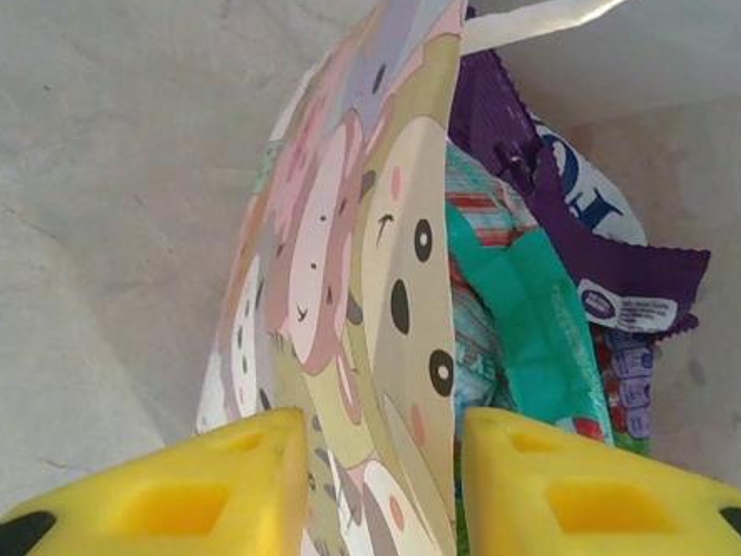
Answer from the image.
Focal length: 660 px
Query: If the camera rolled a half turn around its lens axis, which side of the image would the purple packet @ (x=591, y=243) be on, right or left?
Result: left
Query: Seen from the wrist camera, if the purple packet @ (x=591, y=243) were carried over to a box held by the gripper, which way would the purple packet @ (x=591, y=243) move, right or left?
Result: left
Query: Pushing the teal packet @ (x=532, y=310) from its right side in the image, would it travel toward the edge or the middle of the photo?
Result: the middle
